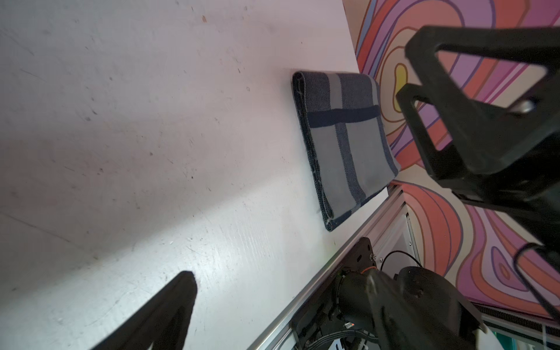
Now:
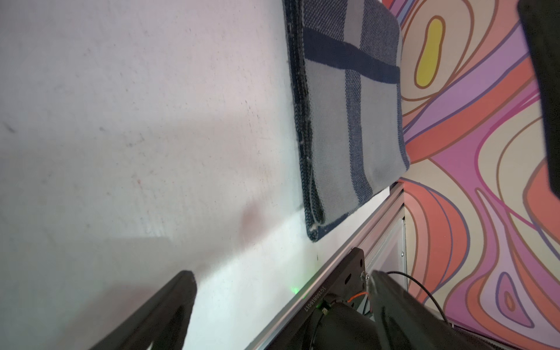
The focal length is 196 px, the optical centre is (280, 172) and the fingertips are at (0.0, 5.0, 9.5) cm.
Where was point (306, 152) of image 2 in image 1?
[318, 177]
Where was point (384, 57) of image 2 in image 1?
[362, 105]
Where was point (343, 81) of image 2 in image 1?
[334, 131]
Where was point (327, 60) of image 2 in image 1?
[322, 124]
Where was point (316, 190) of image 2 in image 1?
[327, 199]
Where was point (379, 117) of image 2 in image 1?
[364, 144]
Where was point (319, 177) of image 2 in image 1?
[327, 190]
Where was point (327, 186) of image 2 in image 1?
[332, 195]
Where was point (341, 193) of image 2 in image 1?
[342, 199]
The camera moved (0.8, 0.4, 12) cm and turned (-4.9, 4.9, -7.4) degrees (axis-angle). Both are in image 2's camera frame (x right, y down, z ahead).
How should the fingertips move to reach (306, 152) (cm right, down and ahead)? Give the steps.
In image 1: (318, 177)
Lens distortion: small, but non-square pixels can throw off triangulation
Depth: about 16.3 cm
Right of the camera: about 2.2 cm
Down from the camera: about -1.5 cm
From the fingertips = (right, down, depth) - fingertips = (2.2, -1.5, 16.3) - (0.0, 5.0, 9.5) = (2.2, -6.5, 6.8) cm
Between the fingers? no
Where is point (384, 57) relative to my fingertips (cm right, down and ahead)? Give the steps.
In image 1: (362, 105)
Lens distortion: small
Without the rotation = (362, 105) rotated by (4.9, -4.9, 7.4) degrees = (354, 99)
Parallax in y = 99 - 57 = 42 px
Pixels from centre = 99 - 172 = -73 px
Depth = (focal length * move down - pixels from centre * move ahead) / parallax = (196 * 0.4 - (-73) * 12) / 42 = (78.4 - (-876)) / 42 = 954.4 / 42 = 22.7 cm
Right of the camera: about 12.1 cm
Down from the camera: about -12.5 cm
From the fingertips = (right, down, depth) - fingertips = (12.1, -12.5, 22.7) - (0.0, 5.0, 9.5) = (12.1, -17.5, 13.2) cm
Between the fingers? no
